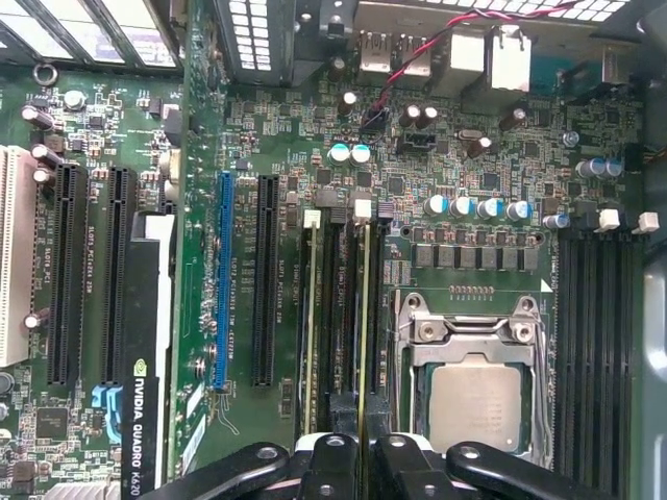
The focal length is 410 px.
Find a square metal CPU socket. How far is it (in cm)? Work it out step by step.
Position in the image: (478, 386)
Opposite edges: (429, 403), (521, 403)
Size in the image = 521 - 429 = 92 px
Physical size ~ 4.3 cm
Depth = focal length * physical size / size in the image = 410 * 4.3 / 92 = 19.2 cm
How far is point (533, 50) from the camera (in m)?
0.18
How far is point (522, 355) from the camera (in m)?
0.19
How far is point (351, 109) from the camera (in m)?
0.18
